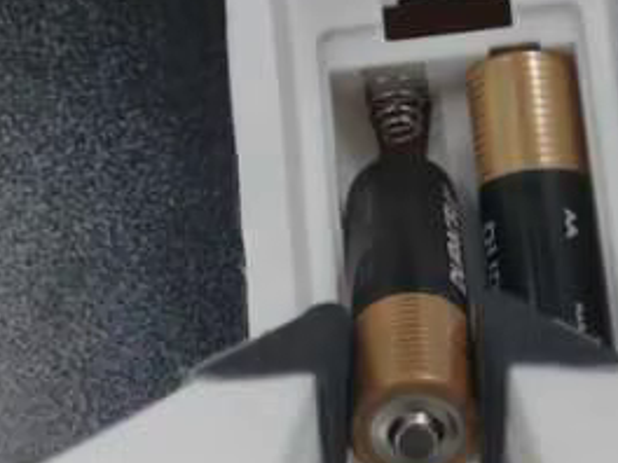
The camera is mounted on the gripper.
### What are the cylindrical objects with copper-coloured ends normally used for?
They are normally used to supply electrical power to portable devices.

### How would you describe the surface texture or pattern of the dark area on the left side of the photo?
The dark surface has a fine, speckled pattern of lighter flecks.

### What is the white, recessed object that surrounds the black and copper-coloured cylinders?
A battery compartment

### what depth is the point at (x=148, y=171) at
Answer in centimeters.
21

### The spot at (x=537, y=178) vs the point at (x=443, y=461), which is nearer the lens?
point at (x=443, y=461)

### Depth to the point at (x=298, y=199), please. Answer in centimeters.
18

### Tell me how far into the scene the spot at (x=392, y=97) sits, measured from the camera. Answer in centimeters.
19

